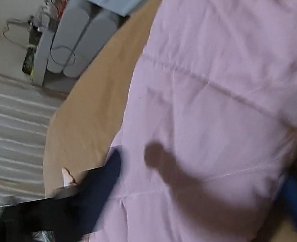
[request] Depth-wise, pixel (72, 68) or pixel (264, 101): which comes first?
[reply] pixel (264, 101)
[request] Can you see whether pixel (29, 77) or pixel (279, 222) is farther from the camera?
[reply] pixel (29, 77)
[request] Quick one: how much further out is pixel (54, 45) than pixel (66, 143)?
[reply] 0.936 m
